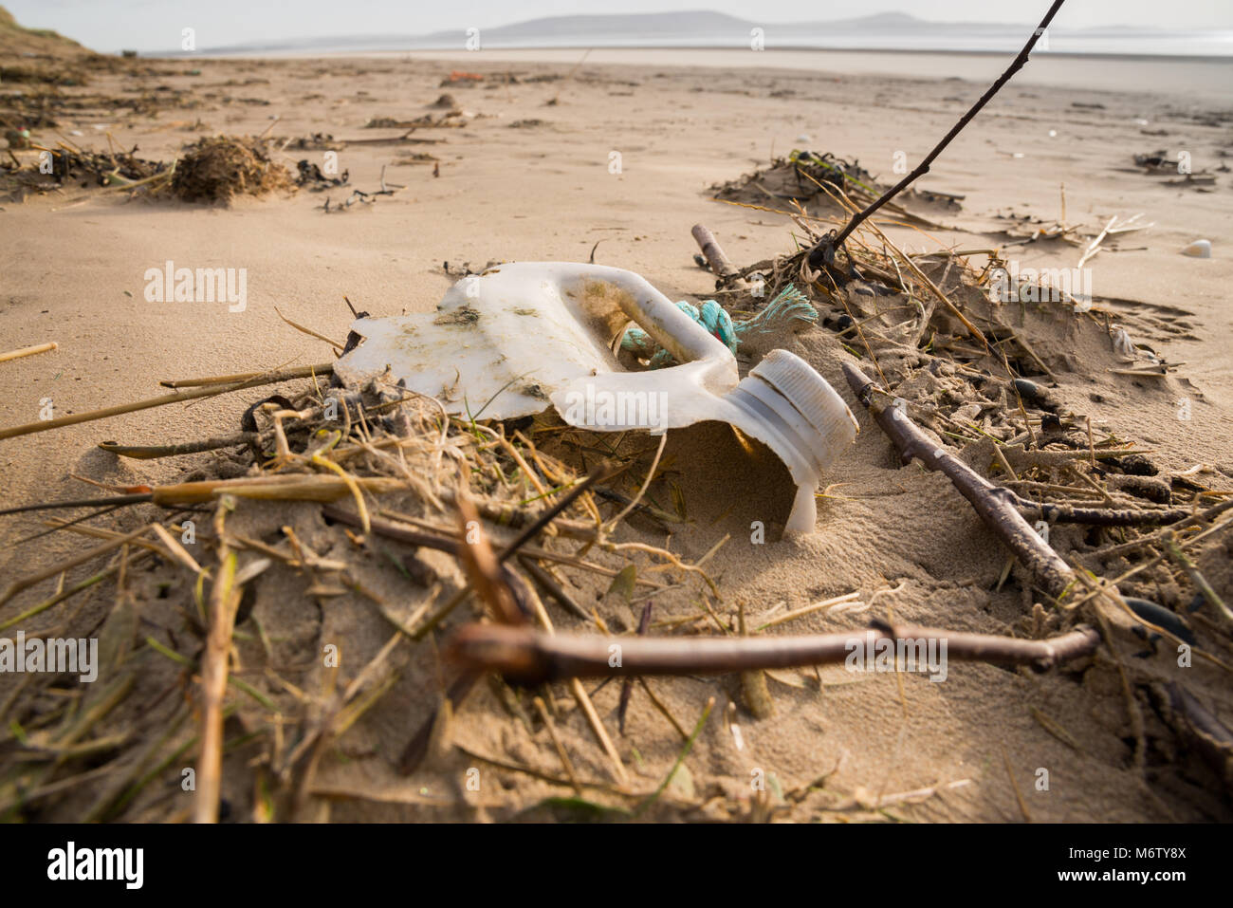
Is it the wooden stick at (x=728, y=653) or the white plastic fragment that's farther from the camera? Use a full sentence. Between the wooden stick at (x=728, y=653) and the white plastic fragment, the object deeper in the scene is the white plastic fragment.
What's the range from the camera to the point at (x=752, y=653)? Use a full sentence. The point at (x=752, y=653) sits 197 millimeters from the camera.
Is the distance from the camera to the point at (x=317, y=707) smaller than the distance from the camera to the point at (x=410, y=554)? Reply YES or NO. YES
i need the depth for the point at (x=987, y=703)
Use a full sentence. The point at (x=987, y=703) lies at roughly 264 millimeters from the camera.
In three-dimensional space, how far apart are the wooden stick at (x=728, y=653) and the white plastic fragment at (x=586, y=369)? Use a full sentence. Between the wooden stick at (x=728, y=653) and the white plastic fragment at (x=586, y=369), the distance is 162 millimeters.
